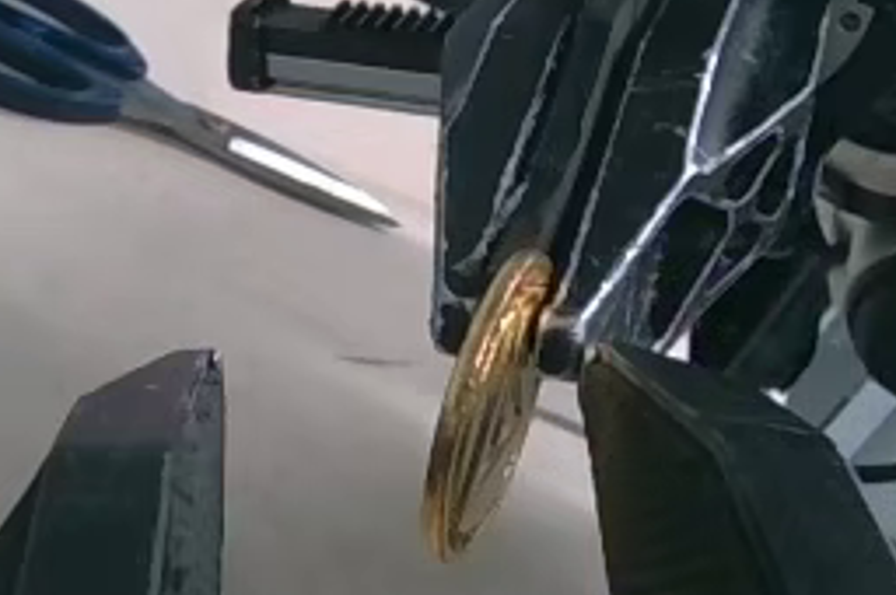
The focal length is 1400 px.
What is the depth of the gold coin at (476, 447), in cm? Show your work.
True size ≈ 2.4 cm
Edges: (447, 556), (530, 252)
Size in pixels = √((530 - 447)² + (556 - 252)²) = 315 px
Depth = focal length × true size / size in pixels = 1400 × 2.4 / 315 = 10.7 cm
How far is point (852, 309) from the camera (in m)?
0.343
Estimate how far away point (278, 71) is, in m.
0.191
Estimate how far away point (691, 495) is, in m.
0.077
